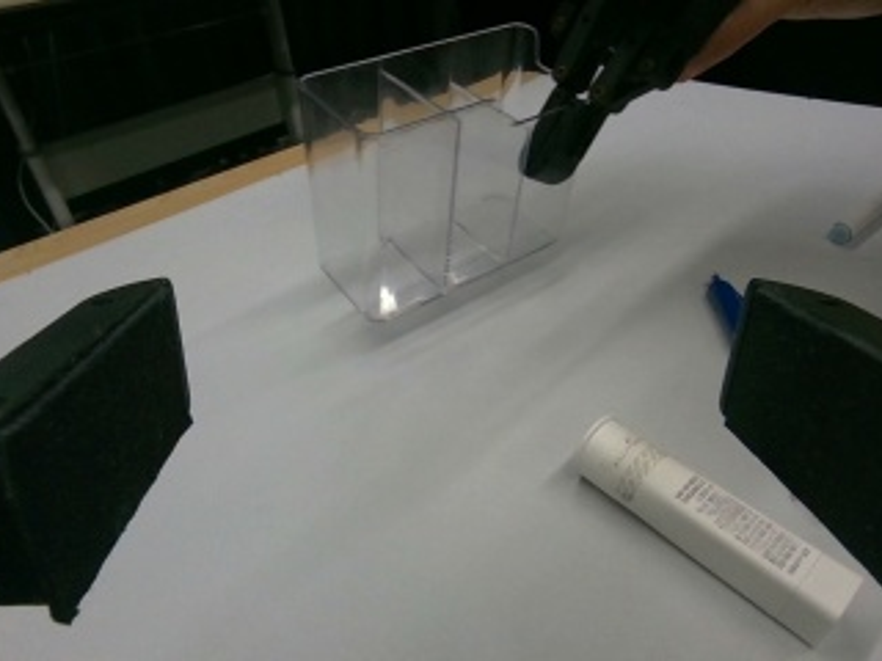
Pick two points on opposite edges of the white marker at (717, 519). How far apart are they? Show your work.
True span: about 2.4 cm
Opposite edges: (693, 558), (733, 496)
Span in pixels = sqrt((733 - 693)^2 + (558 - 496)^2) = 74 px
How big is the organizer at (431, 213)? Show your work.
True span: about 11.8 cm
Opposite edges: (405, 50), (463, 282)
Span in pixels = sqrt((463 - 405)^2 + (282 - 50)^2) = 239 px
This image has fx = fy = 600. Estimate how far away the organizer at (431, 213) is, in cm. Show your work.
Distance from the camera = focal length * true span / span in pixels = 600 * 11.8 / 239 = 29.6 cm
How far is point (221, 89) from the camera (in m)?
1.940
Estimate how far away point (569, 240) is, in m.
0.378
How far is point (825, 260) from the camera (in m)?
0.336
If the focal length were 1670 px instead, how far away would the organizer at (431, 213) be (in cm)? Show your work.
Distance from the camera = focal length * true span / span in pixels = 1670 * 11.8 / 239 = 82.5 cm
